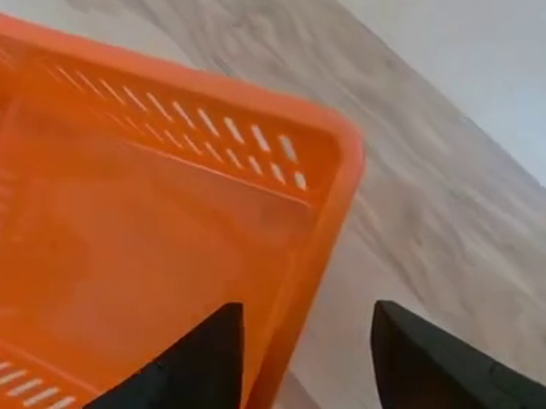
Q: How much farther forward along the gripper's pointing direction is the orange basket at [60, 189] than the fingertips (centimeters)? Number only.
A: 8.3
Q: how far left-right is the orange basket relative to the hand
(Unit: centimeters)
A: left: 8.9
